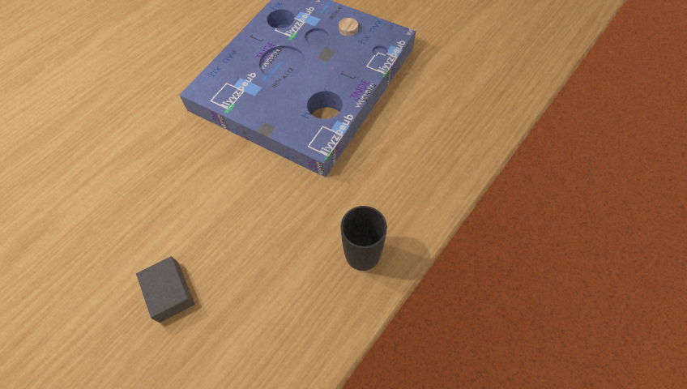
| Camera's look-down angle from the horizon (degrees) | 61 |
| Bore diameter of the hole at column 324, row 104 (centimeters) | 3.9 |
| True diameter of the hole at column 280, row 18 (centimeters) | 3.5 |
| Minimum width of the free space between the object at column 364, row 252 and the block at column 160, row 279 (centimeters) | 14.3 |
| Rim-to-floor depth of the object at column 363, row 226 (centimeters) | 5.8 |
